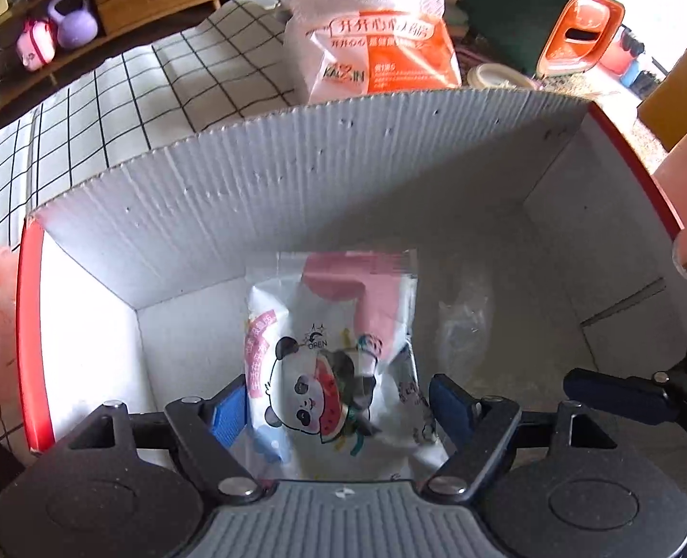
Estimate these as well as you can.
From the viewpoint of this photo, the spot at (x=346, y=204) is 17.4 cm away.
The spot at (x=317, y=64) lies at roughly 20.9 cm from the camera.
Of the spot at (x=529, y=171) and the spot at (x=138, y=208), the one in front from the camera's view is the spot at (x=138, y=208).
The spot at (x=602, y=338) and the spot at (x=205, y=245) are 23.7 cm apart.
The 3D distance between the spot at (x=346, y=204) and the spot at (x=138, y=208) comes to 9.7 cm.
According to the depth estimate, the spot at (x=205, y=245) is 16.0 cm from the camera.
